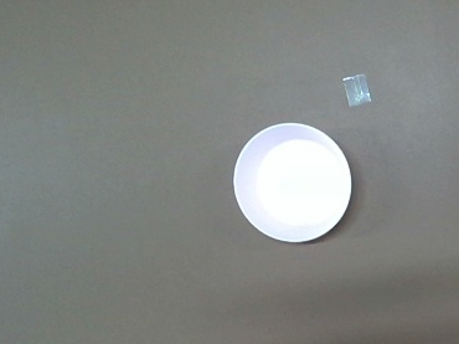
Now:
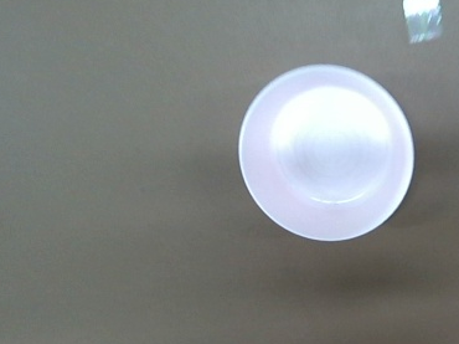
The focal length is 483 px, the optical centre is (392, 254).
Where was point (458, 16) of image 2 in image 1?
[380, 88]
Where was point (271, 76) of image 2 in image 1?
[256, 135]
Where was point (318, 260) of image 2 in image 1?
[293, 266]
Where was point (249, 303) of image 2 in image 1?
[243, 303]
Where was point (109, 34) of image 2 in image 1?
[151, 114]
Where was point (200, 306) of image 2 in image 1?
[206, 306]
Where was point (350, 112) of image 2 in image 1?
[311, 156]
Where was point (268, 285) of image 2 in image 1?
[257, 287]
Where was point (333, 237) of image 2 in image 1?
[301, 244]
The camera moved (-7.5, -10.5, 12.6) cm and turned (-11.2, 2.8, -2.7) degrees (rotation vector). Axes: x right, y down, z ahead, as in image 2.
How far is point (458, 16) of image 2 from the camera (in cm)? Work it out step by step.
Match in image 1: (380, 88)
Lens distortion: small
Corrected for the turn = (380, 88) rotated by (11.2, -2.8, 2.7) degrees = (365, -28)
Shift in x = 365 - 458 = -93 px
Pixels from centre = 365 - 392 = -27 px
Depth = (focal length * move right - pixels from centre * move ahead) / shift = (483 * (-7.5) - (-27) * 12.6) / (-93) = (-3622.5 - (-340.2)) / (-93) = -3282.3 / (-93) = 35.3 cm
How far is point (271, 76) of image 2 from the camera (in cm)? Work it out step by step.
Match in image 1: (256, 135)
Lens distortion: small
Corrected for the turn = (256, 135) rotated by (11.2, -2.8, 2.7) degrees = (228, 18)
Shift in y = 18 - 76 = -58 px
Pixels from centre = 18 - 254 = -236 px
Depth = (focal length * move down - pixels from centre * move ahead) / shift = (483 * (-10.5) - (-236) * 12.6) / (-58) = (-5071.5 - (-2973.6)) / (-58) = -2097.9 / (-58) = 36.2 cm
